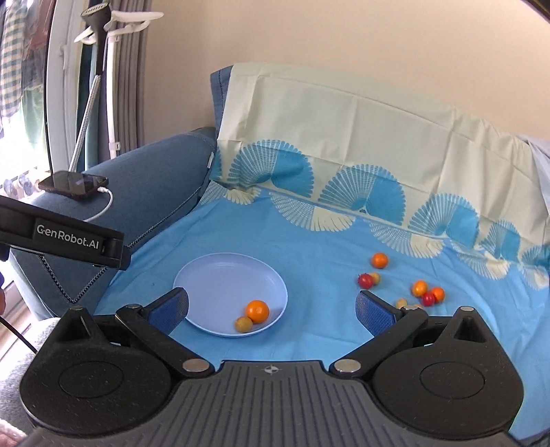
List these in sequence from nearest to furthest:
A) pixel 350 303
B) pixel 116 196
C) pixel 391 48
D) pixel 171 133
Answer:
pixel 116 196
pixel 350 303
pixel 391 48
pixel 171 133

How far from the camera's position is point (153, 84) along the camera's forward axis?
0.89 meters

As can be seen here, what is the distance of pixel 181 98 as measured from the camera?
89.7cm

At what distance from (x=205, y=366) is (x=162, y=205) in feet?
1.77

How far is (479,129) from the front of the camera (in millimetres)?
574

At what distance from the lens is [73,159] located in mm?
631

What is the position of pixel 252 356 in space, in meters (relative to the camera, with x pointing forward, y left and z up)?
(0.342, 0.030, -0.180)

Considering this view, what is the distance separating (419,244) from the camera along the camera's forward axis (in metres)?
0.65

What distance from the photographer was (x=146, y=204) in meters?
0.48

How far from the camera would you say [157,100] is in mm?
920

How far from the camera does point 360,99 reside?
0.64 metres

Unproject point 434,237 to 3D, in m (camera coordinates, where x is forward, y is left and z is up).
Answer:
(0.683, -0.499, -0.019)

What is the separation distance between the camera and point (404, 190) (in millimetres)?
693

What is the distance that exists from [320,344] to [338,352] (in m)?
0.03

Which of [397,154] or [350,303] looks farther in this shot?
[397,154]

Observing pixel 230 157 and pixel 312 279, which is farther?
pixel 230 157

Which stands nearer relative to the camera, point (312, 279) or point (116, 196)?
point (116, 196)

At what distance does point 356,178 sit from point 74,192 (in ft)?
2.27

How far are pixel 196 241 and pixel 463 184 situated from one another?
30.83 inches

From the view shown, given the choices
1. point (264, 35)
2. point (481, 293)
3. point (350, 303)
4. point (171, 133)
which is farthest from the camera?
point (171, 133)

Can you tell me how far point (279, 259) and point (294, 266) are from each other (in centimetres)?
3.6

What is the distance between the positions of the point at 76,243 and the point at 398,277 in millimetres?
587

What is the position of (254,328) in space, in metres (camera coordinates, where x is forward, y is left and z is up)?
(0.377, 0.028, -0.150)
